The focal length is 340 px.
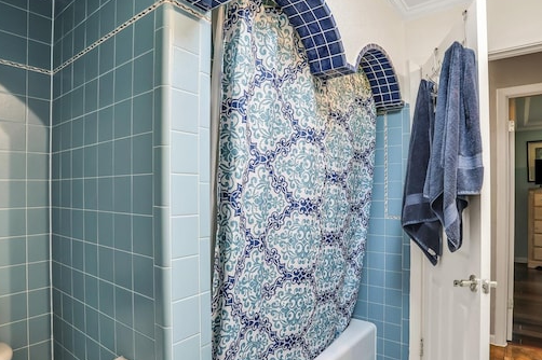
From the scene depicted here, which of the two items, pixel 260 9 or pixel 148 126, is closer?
pixel 148 126

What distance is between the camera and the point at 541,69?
2.66 metres

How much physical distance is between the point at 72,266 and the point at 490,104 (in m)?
3.15

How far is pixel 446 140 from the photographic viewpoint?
4.57 ft

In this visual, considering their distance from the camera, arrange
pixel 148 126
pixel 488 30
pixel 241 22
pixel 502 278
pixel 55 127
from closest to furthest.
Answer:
pixel 148 126 < pixel 241 22 < pixel 55 127 < pixel 488 30 < pixel 502 278

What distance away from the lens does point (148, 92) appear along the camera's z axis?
37.8 inches

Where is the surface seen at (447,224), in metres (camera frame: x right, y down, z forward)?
(0.71, 0.18, 1.37)

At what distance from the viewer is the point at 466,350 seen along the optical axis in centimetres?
143

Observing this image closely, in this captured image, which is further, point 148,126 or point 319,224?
point 319,224

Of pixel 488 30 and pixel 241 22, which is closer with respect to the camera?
pixel 241 22

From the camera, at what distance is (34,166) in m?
1.35

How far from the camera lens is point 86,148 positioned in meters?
1.19

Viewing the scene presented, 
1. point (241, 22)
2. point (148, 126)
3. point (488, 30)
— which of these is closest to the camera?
point (148, 126)

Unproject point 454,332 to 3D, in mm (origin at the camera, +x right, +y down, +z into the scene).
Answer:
(863, 724, 1567)

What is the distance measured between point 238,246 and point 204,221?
0.20 m

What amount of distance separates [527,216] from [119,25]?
7091 mm

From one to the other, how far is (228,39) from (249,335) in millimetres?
1072

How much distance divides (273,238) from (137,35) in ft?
2.73

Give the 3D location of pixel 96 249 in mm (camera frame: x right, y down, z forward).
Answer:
(-604, 242, 1134)

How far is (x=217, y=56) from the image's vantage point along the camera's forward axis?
3.81 feet

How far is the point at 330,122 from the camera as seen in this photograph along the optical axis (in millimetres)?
1685

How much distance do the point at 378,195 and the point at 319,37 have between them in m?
1.12

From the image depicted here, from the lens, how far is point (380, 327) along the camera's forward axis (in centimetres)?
211
